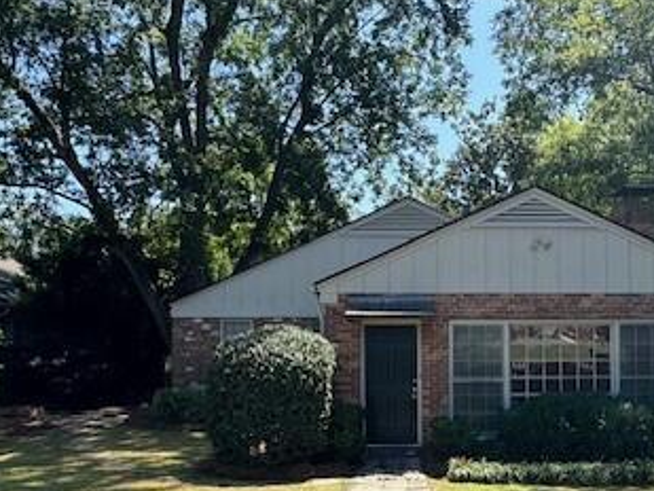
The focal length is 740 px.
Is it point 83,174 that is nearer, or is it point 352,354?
point 352,354

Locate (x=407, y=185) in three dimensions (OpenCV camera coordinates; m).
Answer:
(3.00, -2.15, 27.09)

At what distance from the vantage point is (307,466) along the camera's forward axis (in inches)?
443

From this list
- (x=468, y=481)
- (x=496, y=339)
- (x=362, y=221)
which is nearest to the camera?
(x=468, y=481)

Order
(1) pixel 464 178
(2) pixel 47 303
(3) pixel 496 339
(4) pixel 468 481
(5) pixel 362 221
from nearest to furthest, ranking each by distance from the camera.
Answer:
(4) pixel 468 481 < (3) pixel 496 339 < (5) pixel 362 221 < (2) pixel 47 303 < (1) pixel 464 178

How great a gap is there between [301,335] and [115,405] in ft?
46.2

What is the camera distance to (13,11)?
20806 mm

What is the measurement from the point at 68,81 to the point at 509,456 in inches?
631

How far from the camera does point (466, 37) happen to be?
2495cm

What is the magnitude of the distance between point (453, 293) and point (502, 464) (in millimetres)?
3275

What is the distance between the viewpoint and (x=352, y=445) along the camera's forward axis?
11572mm

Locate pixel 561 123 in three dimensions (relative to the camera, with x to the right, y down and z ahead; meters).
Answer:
(9.11, -4.69, 28.21)

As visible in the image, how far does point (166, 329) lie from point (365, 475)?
12.9 metres

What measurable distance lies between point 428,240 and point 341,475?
14.5ft

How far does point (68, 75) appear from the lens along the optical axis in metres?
21.5

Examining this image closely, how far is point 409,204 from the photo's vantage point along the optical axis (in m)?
20.2

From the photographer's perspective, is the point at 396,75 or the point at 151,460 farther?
the point at 396,75

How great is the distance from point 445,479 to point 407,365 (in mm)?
3050

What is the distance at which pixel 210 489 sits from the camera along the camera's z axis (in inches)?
392

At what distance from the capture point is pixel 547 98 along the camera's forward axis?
79.7 ft

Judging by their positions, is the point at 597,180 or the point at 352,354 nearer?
the point at 352,354

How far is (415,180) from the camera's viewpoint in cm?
2694

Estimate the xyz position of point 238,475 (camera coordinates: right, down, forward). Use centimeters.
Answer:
(-129, 341, 1094)
